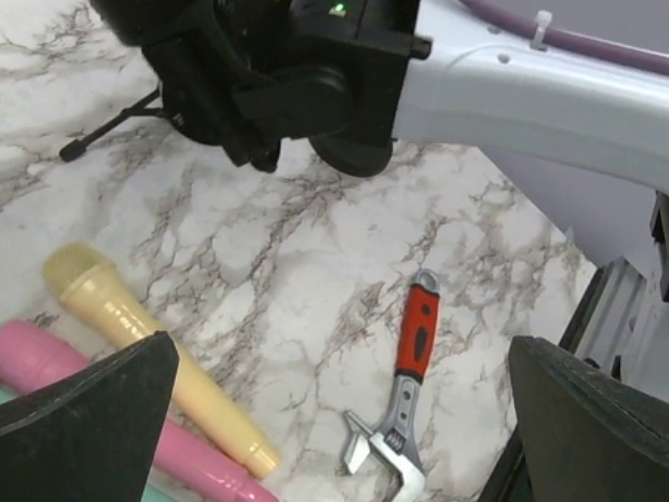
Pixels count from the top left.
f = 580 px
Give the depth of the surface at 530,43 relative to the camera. I'd estimate 27.0 centimetres.
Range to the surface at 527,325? I'd say 67.4 centimetres.
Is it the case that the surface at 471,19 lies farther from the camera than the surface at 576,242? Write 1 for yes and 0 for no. 0
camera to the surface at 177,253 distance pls Roughly 52.9 centimetres.
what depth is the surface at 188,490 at Estimated at 43.4 centimetres.
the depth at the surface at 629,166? I'd say 28.4 centimetres.
